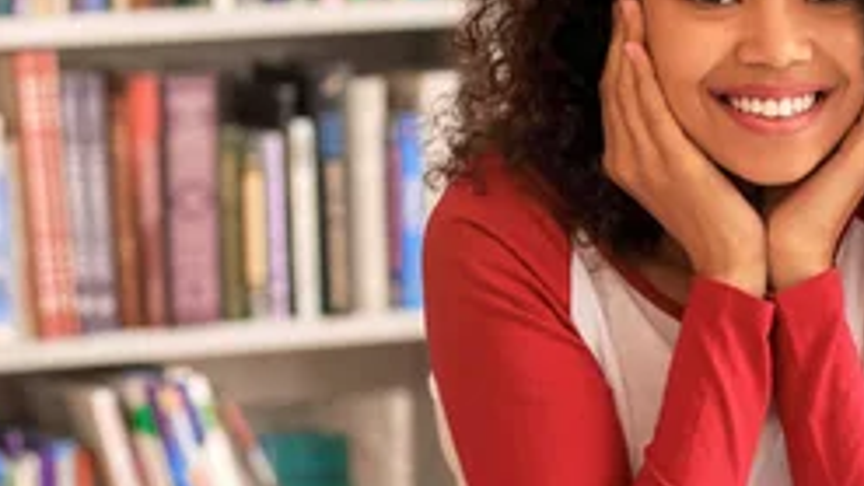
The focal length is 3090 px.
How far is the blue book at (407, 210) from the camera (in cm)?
343.8
